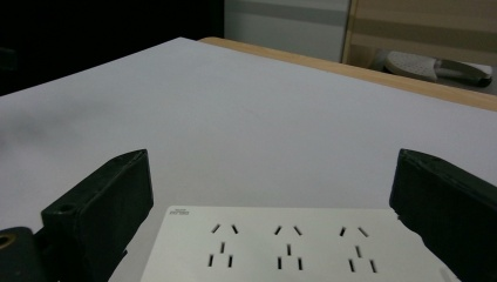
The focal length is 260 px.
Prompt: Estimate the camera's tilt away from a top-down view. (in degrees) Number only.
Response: 52

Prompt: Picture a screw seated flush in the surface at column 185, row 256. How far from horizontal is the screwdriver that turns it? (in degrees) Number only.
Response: 89

